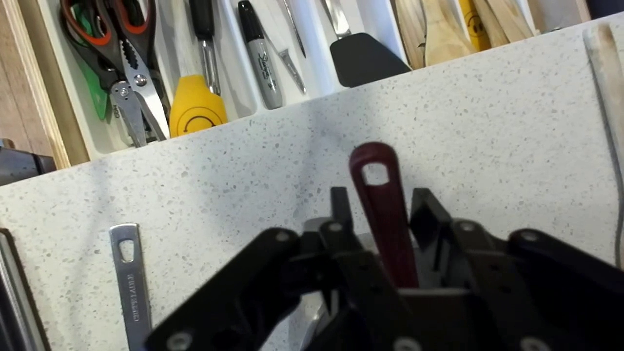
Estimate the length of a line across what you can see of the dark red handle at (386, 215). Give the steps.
True size ≈ 1.8 cm
Opposite edges: (367, 219), (406, 212)
Apparent size = √((406 − 367)² + (219 − 212)²) = 40 px
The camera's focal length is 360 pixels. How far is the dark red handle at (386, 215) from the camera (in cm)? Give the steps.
Depth = focal length × true size / apparent size = 360 × 1.8 / 40 = 16.2 cm
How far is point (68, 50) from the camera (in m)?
0.390
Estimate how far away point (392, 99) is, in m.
0.318
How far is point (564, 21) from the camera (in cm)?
45.6
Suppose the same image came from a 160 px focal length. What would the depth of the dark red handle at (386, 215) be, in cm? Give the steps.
Depth = focal length × true size / apparent size = 160 × 1.8 / 40 = 7.2 cm
